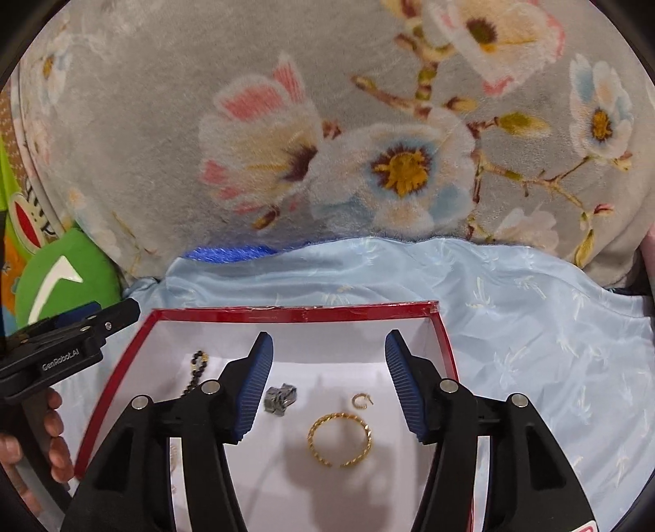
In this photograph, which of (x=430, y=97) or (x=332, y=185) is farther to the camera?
(x=332, y=185)

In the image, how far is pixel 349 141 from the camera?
0.250 m

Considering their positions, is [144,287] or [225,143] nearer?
[225,143]

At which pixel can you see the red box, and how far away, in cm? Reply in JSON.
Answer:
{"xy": [295, 314], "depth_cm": 23.1}

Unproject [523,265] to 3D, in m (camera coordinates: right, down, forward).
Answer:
(0.284, -0.014, 0.291)

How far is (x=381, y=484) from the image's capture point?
0.527ft

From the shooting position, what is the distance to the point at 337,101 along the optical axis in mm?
215

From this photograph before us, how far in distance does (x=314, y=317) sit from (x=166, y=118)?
299mm

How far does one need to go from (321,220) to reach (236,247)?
0.484 ft

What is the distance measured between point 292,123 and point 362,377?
11.10 inches

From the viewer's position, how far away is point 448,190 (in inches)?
11.00

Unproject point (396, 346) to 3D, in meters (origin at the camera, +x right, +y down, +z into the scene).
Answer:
(0.029, 0.031, 0.105)

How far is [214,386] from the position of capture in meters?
0.074

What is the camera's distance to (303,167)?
0.919 ft

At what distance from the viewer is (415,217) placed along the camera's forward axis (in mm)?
315

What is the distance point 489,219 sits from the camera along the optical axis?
30.1 cm

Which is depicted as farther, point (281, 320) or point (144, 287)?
point (144, 287)

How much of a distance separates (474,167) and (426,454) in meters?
0.312
